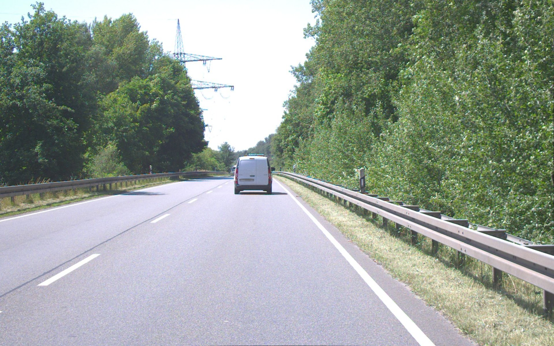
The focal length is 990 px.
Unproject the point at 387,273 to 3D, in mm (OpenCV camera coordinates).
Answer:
(1506, 1389, 13262)

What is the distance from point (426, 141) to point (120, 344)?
18045mm

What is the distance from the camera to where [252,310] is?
9852 mm

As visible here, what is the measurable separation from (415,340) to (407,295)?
2767 mm

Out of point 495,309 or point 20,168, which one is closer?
point 495,309

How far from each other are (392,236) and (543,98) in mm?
4208

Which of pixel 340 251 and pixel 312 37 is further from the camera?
pixel 312 37

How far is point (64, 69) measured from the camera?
47.0 meters

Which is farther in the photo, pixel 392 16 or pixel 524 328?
pixel 392 16

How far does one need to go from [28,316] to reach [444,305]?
13.6 feet

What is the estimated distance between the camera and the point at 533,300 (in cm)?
982

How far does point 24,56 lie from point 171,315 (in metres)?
39.0

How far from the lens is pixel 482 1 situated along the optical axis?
2063 cm

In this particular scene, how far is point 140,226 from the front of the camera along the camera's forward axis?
21890 millimetres

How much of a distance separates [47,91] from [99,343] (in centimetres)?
3705

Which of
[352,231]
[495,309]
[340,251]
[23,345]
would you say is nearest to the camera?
[23,345]

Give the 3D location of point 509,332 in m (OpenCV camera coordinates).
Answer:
(1.96, 1.36, 8.29)

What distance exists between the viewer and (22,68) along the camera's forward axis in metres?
46.3

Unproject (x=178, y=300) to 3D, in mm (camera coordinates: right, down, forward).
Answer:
(-1046, 1400, 10682)

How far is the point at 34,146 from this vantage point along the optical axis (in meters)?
45.3

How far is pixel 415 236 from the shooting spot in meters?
16.9

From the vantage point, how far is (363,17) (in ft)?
150

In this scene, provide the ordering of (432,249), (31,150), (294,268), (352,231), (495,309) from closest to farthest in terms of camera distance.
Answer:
(495,309) → (294,268) → (432,249) → (352,231) → (31,150)
